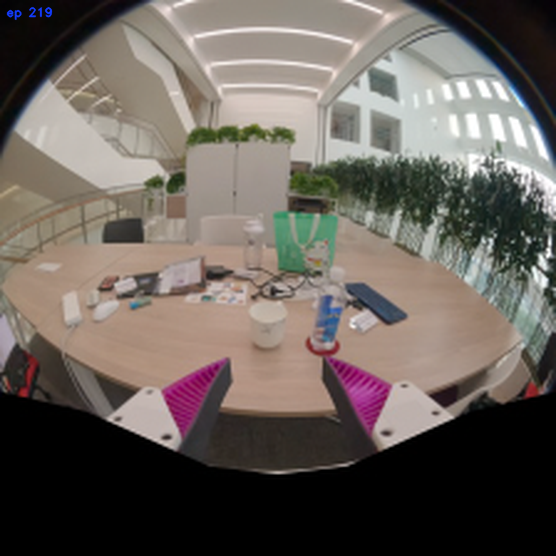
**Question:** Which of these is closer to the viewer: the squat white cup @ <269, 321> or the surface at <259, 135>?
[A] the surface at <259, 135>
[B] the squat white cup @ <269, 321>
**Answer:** B

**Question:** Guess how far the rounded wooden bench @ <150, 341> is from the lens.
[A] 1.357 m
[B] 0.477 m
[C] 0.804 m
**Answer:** B

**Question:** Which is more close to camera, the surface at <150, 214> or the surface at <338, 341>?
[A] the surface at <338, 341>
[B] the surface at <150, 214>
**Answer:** A

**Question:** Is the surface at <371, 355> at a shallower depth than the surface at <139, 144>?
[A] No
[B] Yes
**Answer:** B

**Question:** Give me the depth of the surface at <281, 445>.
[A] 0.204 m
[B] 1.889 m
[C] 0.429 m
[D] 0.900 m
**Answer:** D

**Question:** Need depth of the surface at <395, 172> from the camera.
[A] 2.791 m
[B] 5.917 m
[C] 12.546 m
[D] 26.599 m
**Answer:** A

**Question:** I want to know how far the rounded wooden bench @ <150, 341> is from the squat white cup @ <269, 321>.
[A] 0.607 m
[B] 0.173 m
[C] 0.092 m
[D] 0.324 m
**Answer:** D

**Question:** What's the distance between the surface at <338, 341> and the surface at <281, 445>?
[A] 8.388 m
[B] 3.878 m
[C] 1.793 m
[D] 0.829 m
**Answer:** D

